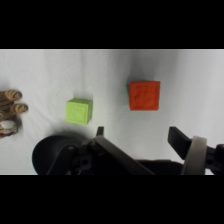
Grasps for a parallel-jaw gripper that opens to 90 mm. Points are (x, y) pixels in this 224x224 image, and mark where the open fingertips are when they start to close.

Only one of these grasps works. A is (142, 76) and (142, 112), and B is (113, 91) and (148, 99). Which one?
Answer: A

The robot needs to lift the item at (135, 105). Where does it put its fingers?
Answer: [[124, 96], [160, 94]]

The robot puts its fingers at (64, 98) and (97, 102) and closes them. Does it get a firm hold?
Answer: Yes

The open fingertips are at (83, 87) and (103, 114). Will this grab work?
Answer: No

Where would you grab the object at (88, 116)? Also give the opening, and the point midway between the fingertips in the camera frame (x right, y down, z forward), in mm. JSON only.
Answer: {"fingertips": [[65, 110], [96, 110]], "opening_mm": 89, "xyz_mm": [-88, -10, 333]}

